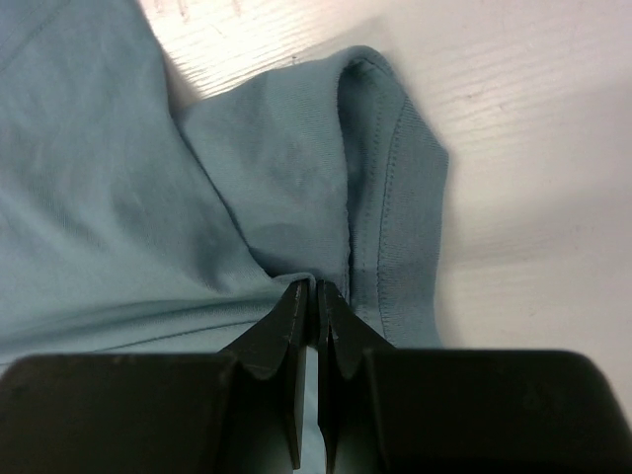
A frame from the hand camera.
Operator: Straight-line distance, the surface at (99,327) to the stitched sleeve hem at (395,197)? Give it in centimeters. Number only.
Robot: 15.6
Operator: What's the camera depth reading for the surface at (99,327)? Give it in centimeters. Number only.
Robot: 19.1
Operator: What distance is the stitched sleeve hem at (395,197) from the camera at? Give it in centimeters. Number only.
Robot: 14.6
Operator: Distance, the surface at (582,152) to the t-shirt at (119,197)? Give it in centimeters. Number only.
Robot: 18.3
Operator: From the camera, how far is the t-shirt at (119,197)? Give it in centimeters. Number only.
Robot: 16.9
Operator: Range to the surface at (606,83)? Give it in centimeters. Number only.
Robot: 13.0
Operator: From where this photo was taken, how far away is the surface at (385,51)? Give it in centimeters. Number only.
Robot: 13.9
